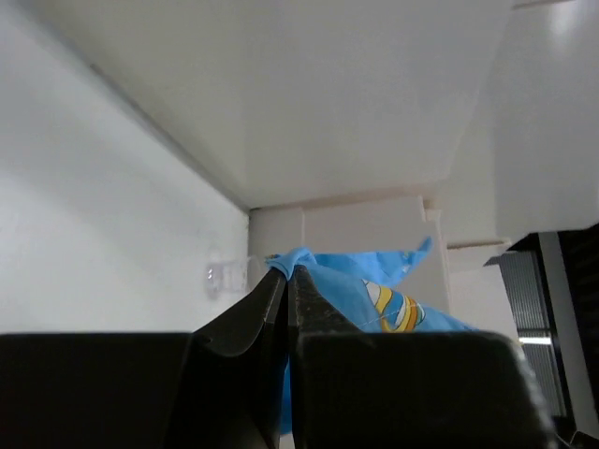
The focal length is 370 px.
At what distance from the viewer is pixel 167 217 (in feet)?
2.141

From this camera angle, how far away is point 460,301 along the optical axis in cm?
212.7

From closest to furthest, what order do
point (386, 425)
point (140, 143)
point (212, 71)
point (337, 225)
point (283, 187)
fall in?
1. point (386, 425)
2. point (212, 71)
3. point (140, 143)
4. point (283, 187)
5. point (337, 225)

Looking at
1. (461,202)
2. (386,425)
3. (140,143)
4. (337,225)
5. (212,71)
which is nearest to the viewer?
(386,425)

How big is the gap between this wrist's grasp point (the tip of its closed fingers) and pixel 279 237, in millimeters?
921

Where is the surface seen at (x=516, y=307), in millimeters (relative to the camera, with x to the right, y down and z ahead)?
(2304, 835, 3908)

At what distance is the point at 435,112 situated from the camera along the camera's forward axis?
0.663 metres

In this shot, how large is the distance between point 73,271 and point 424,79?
0.572 metres

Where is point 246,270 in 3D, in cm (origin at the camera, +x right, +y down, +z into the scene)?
(-15.4, 11.4, 101.5)

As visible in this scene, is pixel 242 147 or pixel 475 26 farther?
pixel 242 147

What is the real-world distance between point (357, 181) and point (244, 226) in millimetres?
327

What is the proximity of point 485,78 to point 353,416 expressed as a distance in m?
0.697

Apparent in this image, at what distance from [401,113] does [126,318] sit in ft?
1.869

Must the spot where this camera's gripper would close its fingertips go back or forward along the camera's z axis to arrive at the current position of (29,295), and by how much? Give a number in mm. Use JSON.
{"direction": "forward", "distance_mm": 243}

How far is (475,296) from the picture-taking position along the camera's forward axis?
2.134 metres

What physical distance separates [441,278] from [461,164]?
29.8cm

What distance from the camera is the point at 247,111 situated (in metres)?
0.636

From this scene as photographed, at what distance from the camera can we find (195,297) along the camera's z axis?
72.4cm

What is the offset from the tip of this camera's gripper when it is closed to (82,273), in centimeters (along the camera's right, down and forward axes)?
(-27.4, 4.0, 31.3)

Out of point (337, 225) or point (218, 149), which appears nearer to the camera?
point (218, 149)

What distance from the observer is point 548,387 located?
365.8cm

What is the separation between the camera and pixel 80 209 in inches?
18.42

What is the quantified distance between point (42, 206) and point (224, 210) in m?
0.484

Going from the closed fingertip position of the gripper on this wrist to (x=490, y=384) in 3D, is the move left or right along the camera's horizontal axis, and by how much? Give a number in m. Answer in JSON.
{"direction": "right", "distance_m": 0.022}

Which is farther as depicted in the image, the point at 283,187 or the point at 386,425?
the point at 283,187

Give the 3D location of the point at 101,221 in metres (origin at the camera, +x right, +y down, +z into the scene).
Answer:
(-0.277, -0.012, 0.501)

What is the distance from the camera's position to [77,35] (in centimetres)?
46.7
